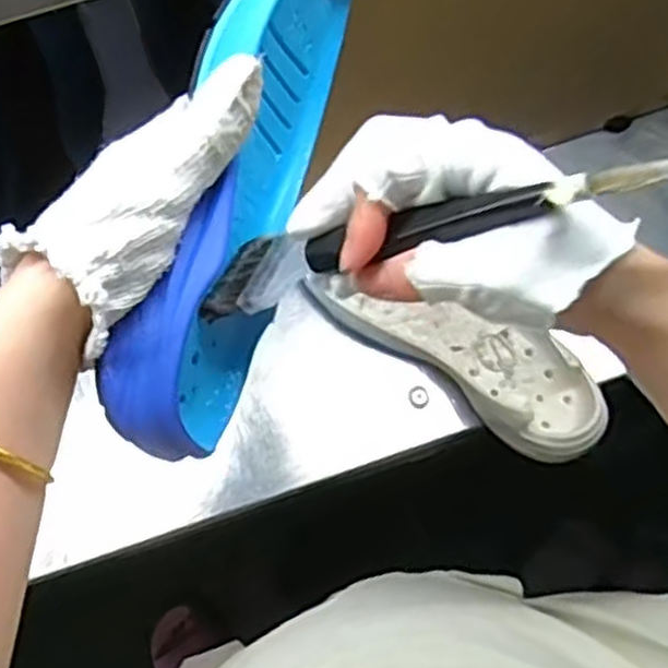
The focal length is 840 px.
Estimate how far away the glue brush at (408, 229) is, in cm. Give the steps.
Edge pixels: (200, 311), (596, 177)
Real size across the line of sight ≈ 16.3 cm
Size in pixels = sqrt((596 - 200)^2 + (311 - 177)^2) = 418 px
Distance = focal length * real size / size in pixels = 840 * 16.3 / 418 = 32.8 cm
